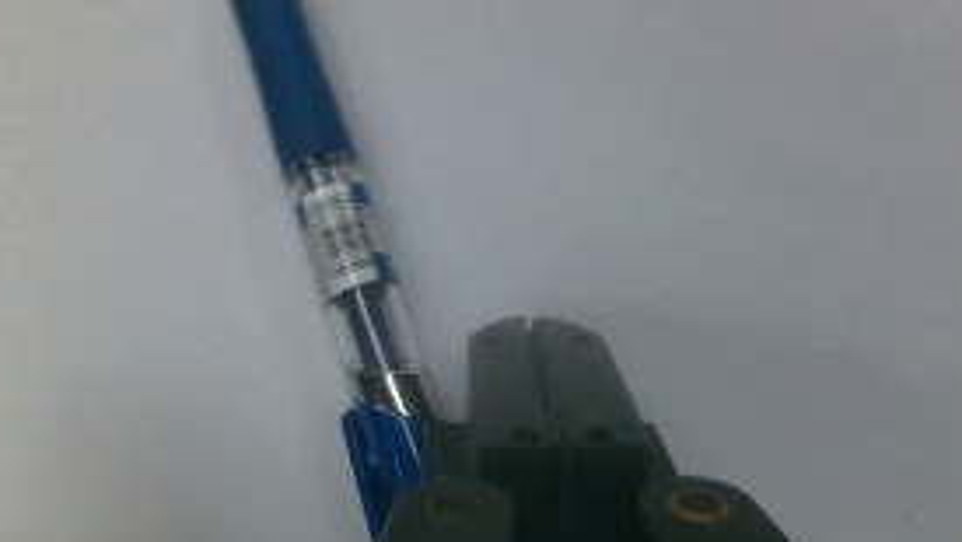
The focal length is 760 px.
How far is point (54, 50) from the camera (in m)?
0.14
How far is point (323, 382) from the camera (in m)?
0.12
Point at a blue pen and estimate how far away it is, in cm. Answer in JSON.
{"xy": [393, 410], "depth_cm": 10.4}
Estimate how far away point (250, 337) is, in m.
0.12
